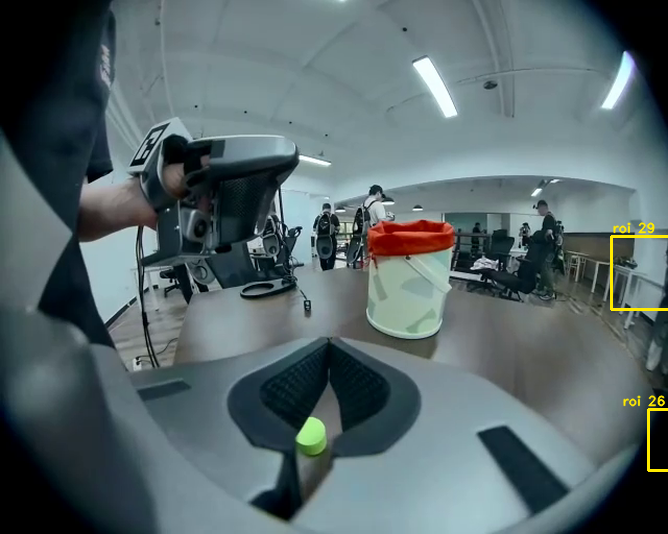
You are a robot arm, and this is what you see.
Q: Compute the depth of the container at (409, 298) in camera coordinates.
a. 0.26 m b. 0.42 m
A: a
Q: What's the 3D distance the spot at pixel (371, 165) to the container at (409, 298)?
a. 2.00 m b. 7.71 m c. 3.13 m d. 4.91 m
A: d
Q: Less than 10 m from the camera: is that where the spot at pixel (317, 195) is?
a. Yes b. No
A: a
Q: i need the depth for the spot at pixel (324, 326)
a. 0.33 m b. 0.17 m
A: a
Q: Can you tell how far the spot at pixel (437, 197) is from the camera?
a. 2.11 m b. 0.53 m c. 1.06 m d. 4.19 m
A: d
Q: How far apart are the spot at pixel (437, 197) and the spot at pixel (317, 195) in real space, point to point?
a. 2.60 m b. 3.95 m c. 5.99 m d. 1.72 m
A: b
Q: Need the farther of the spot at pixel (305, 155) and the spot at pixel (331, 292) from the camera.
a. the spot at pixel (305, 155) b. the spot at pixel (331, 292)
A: a
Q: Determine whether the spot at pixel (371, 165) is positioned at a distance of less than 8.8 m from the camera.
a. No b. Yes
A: b
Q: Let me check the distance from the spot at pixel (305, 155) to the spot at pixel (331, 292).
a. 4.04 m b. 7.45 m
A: a
